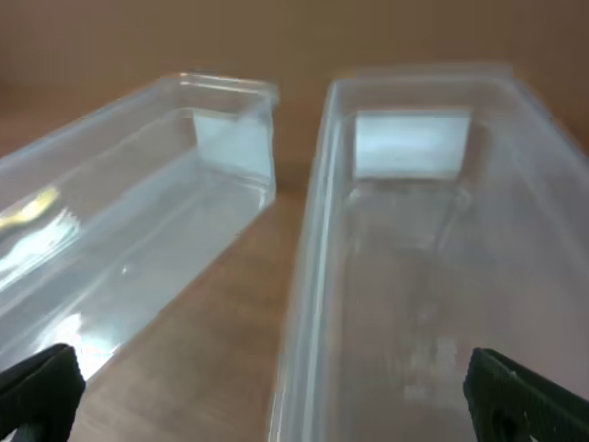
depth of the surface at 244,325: 0.27 meters
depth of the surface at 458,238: 0.32 meters
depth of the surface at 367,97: 0.34 meters
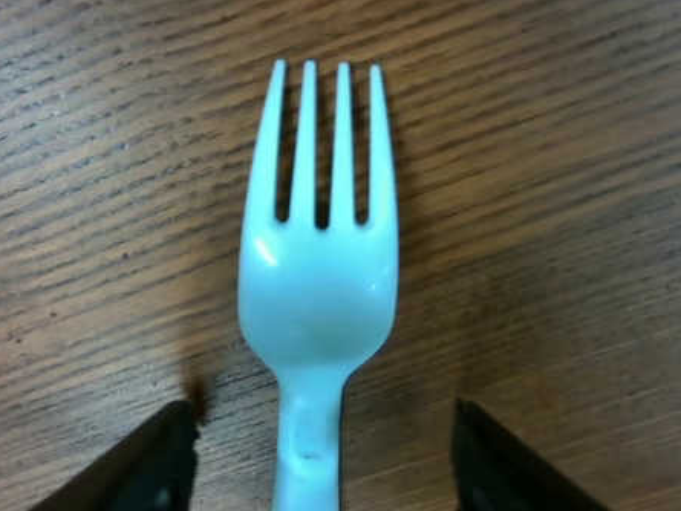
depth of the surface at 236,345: 0.10 meters
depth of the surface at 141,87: 0.07 meters
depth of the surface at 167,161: 0.08 meters
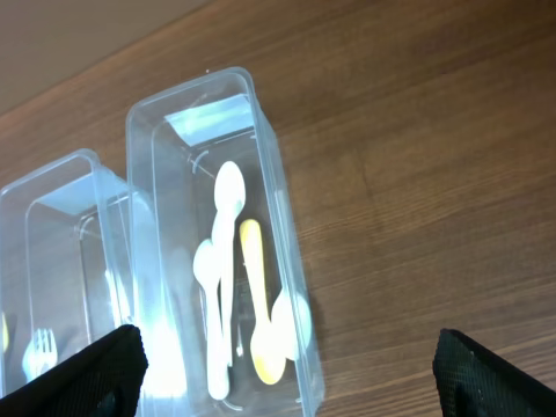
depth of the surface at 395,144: 0.38 meters
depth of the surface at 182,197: 0.44 meters
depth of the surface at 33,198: 0.41 meters
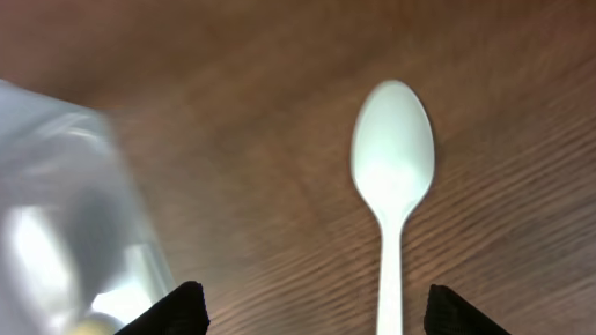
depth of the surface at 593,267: 0.15 meters
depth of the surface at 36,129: 0.21 meters
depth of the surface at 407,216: 0.17 meters
